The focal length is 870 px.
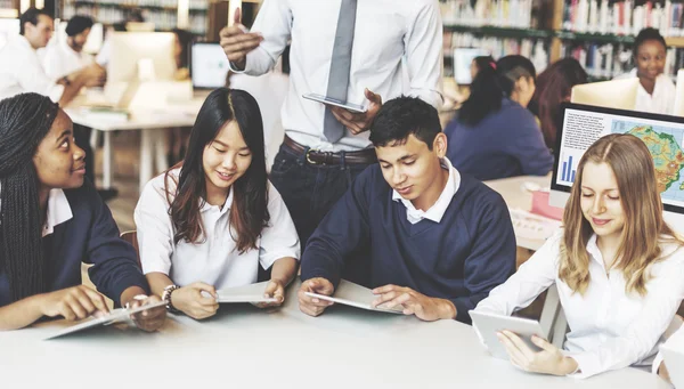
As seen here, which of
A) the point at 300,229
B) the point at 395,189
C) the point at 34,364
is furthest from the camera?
the point at 300,229

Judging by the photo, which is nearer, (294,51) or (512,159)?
(294,51)

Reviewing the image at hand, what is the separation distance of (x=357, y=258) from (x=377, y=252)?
101mm

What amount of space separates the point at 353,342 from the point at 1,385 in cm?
66

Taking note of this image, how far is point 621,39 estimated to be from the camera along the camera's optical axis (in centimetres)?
647

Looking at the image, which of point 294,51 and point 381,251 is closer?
point 381,251

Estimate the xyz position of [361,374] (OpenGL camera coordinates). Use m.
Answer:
(0.04, -0.33, -1.59)

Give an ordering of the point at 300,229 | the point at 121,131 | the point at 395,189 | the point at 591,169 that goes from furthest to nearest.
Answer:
the point at 121,131 → the point at 300,229 → the point at 395,189 → the point at 591,169

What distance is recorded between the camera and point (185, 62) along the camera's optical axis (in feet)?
22.1

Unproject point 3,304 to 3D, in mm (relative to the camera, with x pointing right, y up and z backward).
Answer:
(-713, -231, -1839)

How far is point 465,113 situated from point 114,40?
9.06ft

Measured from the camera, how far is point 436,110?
2.26 meters

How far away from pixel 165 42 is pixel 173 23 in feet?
12.7

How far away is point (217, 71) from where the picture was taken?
598cm

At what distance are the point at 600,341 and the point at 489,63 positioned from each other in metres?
2.39

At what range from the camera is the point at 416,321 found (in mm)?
1880

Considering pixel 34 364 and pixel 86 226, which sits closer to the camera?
pixel 34 364

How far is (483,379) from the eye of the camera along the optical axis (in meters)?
1.59

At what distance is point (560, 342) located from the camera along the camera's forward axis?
2.85 m

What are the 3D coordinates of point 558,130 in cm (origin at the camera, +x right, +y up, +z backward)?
(67, 20, -271)

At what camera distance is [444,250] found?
7.05ft

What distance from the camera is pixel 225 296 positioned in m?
1.86

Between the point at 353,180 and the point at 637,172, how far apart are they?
0.82 meters
